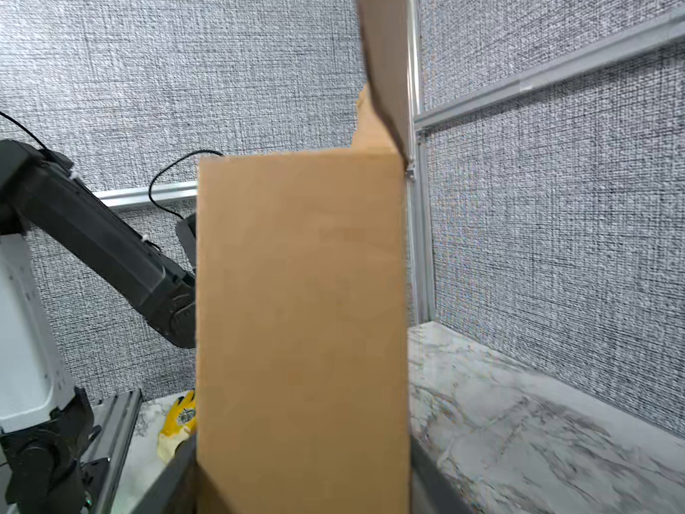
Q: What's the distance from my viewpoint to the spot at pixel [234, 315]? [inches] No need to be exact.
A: 3 inches
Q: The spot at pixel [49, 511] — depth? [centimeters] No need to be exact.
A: 34 centimeters
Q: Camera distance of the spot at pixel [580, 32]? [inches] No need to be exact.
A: 21 inches
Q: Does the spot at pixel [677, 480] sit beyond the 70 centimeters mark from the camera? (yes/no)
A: no
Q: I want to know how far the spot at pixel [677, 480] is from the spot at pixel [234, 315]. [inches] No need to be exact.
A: 22 inches
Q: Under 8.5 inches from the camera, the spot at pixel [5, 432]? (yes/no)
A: no
